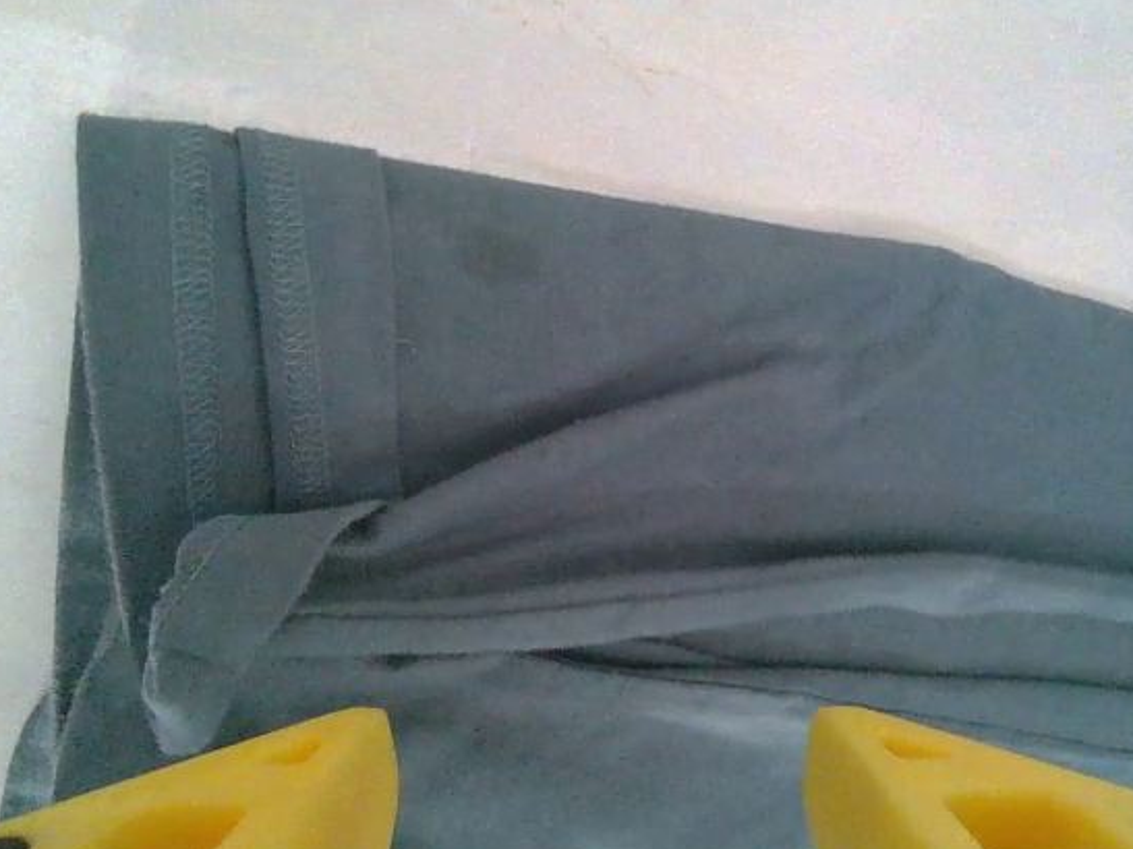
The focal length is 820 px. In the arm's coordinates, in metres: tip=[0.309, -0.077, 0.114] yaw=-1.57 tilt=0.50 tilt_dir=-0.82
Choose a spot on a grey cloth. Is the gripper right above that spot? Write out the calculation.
Grey cloth: at (597, 487)
Going straight down, the gripper lands at: (442, 558)
Offset right in the image ~ 0.038 m
Offset up in the image ~ 0.013 m
Image right, in the arm's axes = (cos(yaw), sin(yaw)) = (cos(-1.57), sin(-1.57)) = (0.001, -1.000)
Image up, in the arm's axes = (-sin(yaw), cos(yaw)) = (1.000, 0.001)
Move = offset right * image right + offset up * image up = 0.038 * (0.001, -1.000) + 0.013 * (1.000, 0.001) = (0.013, -0.038) m
Goal = tip + move = (0.309, -0.077) + (0.013, -0.038) = (0.322, -0.115) m
Distance to move = sqrt(0.013**2 + (-0.038)**2) = 0.040 m
Lined up (within 0.02 m)? 0.040 >= 0.02, so no
